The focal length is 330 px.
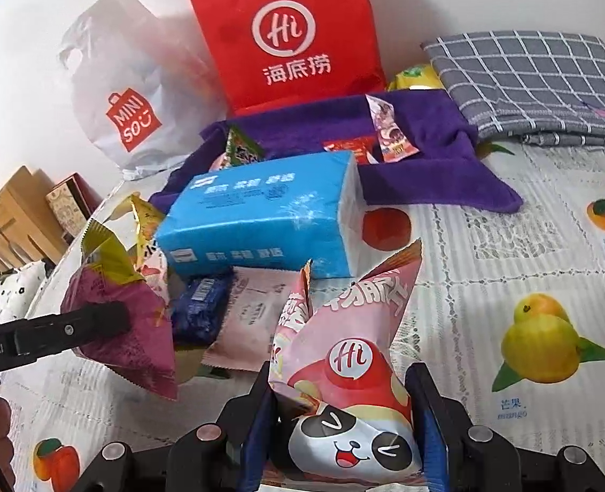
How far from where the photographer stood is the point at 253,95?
0.455m

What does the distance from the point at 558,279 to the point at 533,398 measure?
3.67 inches

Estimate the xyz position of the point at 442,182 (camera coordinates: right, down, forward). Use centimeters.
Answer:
(11.3, -5.5, 25.1)

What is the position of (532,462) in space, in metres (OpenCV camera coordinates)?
(0.054, 0.051, 0.052)

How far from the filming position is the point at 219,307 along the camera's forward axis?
22.6 centimetres

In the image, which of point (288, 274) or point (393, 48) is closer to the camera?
point (288, 274)

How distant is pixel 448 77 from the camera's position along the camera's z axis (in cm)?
35.6

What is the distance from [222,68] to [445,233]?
1.286 ft

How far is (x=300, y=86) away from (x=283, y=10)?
118 mm

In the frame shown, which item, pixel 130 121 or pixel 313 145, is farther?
pixel 130 121

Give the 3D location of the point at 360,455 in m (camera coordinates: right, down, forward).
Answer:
(0.014, 0.054, 0.073)

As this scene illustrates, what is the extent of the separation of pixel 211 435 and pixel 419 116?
16.05 inches

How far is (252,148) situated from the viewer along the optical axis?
1.215ft

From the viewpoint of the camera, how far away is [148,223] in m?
0.296

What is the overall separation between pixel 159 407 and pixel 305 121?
1.298ft

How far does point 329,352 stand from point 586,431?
0.499 feet

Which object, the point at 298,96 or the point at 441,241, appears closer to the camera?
the point at 441,241

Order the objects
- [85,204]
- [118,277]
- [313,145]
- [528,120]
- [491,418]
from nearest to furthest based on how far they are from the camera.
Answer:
[491,418] → [118,277] → [528,120] → [313,145] → [85,204]

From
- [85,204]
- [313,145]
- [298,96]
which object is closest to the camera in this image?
[313,145]

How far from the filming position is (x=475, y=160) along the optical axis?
0.234m

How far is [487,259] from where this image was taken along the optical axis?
0.207 m

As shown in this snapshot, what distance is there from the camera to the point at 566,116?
27.5cm

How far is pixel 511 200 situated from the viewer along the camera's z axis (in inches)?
9.01
